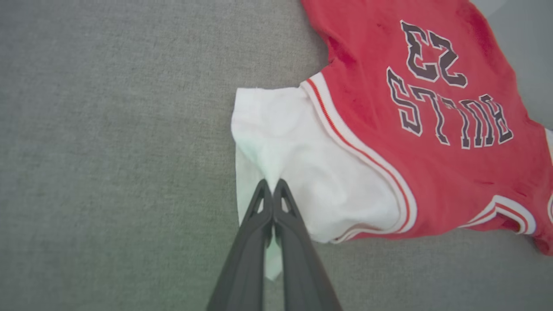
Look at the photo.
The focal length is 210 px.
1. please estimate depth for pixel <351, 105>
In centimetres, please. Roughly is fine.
Depth: 15 cm.
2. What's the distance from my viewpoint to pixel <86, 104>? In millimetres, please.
Roughly 132 mm.
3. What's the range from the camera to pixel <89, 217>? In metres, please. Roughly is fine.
0.12 m.
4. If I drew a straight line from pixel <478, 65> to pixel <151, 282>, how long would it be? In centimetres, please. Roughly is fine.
That's roughly 40 cm.
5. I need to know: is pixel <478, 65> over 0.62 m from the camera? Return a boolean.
false
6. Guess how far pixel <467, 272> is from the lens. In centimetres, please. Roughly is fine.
16 cm from the camera.
